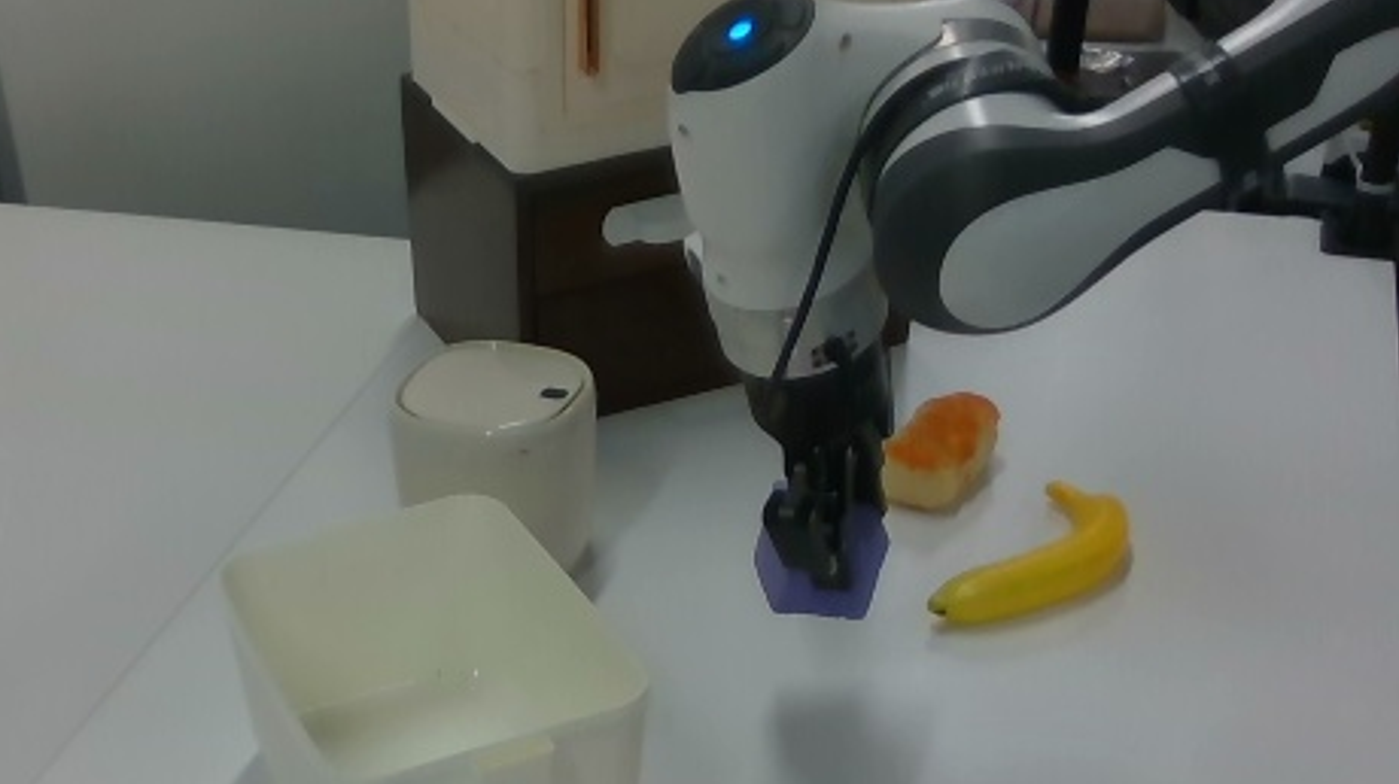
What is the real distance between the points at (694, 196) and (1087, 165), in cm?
18.7
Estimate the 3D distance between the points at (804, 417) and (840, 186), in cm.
14.2
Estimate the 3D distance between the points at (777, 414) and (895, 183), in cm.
19.2
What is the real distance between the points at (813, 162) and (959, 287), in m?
0.10
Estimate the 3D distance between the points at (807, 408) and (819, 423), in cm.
1.4
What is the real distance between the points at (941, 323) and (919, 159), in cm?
7.4
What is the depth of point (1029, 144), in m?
0.79
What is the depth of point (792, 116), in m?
0.85
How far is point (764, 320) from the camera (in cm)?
93.1
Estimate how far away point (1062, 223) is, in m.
0.79
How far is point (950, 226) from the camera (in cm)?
79.5
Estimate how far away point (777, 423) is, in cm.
100.0
